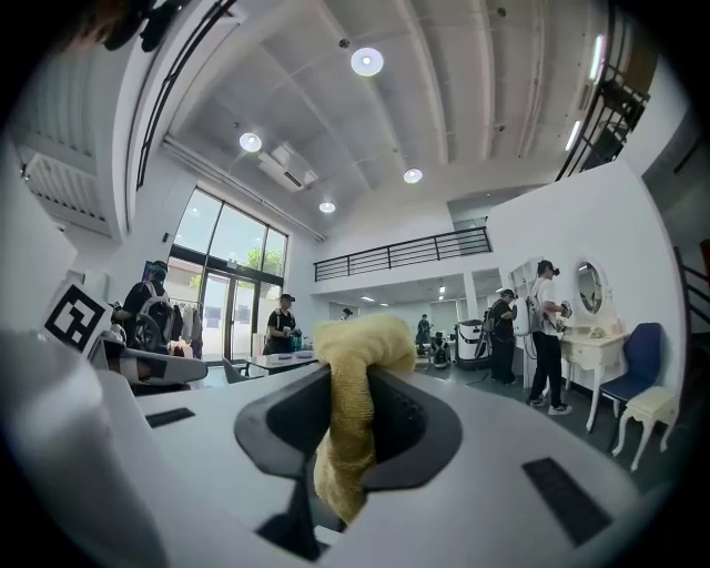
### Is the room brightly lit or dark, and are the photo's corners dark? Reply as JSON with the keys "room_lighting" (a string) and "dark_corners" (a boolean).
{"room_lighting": "bright", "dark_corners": true}

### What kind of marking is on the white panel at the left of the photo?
A black-and-white square marker pattern.

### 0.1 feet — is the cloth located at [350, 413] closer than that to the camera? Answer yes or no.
no

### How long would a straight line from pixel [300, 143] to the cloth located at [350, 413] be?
roughly 18.6 feet

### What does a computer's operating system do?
It manages the computer's hardware and lets other programs run on it.

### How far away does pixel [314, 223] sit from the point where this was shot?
roughly 21.2 feet

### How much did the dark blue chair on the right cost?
Can't tell from the photo.

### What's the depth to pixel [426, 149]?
roughly 14.0 feet

